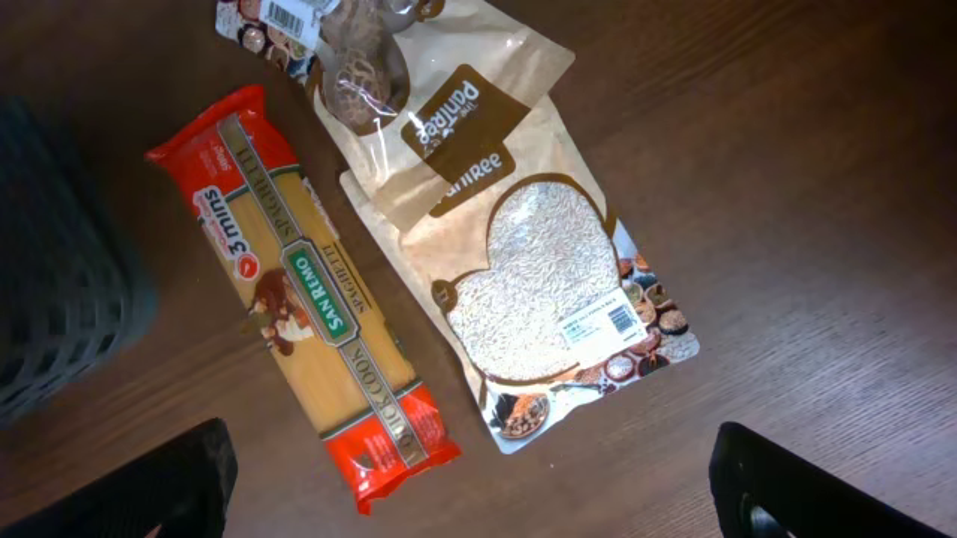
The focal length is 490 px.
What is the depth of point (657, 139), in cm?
33.8
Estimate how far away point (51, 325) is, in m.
0.285
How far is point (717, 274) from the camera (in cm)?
33.6
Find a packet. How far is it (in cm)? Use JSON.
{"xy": [228, 159], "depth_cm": 34.2}
